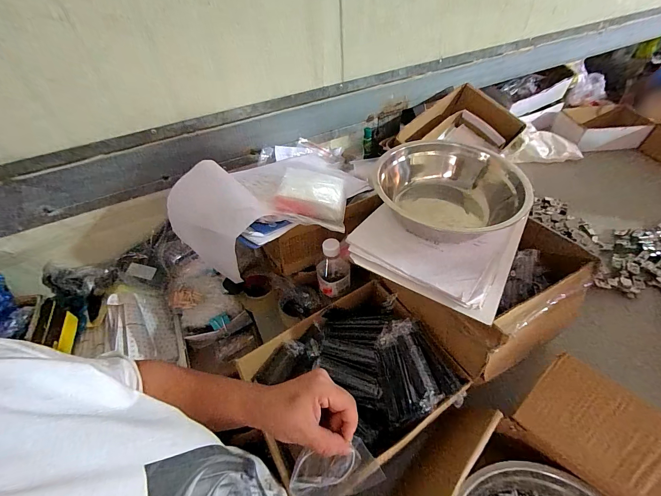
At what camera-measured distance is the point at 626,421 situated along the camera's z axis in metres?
0.386

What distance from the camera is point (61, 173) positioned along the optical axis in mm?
601

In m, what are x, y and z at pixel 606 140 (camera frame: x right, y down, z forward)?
(0.968, -0.377, 1.049)

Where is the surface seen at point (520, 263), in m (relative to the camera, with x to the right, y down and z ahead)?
(0.342, 0.029, 0.538)

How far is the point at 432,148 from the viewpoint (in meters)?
0.573

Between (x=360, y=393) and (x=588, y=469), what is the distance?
319mm

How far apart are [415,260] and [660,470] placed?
385 millimetres

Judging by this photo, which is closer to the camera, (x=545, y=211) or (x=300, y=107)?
(x=300, y=107)

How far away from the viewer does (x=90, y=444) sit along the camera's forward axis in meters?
0.221

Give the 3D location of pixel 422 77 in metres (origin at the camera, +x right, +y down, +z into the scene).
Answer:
(0.241, -0.443, 0.789)

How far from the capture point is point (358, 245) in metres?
0.502

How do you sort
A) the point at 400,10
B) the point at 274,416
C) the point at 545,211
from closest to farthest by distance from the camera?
1. the point at 274,416
2. the point at 400,10
3. the point at 545,211

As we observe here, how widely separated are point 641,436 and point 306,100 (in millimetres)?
798

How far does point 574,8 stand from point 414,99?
528 millimetres

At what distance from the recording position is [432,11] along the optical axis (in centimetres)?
68.7

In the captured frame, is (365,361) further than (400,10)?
No

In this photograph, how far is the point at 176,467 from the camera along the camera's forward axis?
24.8 centimetres

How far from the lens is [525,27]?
2.662 ft

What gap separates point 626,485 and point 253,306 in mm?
660

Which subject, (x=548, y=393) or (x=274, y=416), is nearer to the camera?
(x=274, y=416)

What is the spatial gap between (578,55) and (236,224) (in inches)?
47.30

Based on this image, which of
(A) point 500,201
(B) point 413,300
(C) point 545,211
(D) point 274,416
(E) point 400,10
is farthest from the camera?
(C) point 545,211

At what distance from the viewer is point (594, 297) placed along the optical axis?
699mm
